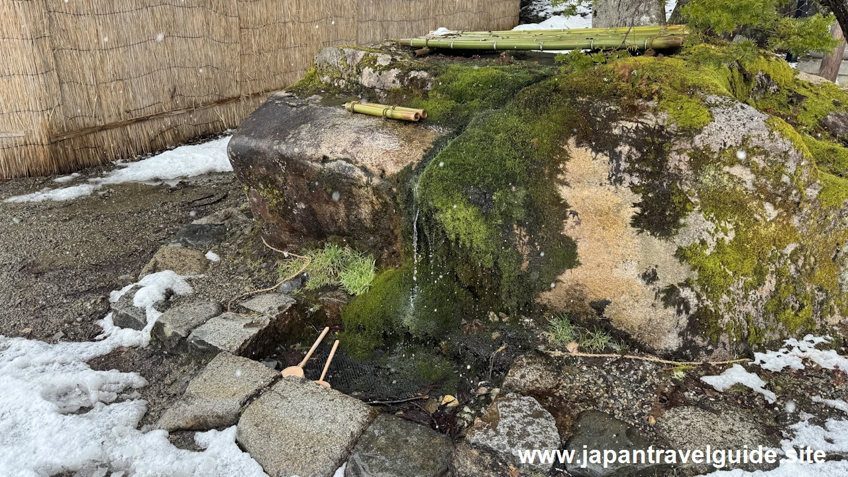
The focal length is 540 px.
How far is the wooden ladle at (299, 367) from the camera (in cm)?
304.9
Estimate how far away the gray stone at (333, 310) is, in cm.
348.2
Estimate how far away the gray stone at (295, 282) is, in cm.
375.3
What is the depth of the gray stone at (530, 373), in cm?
275.4
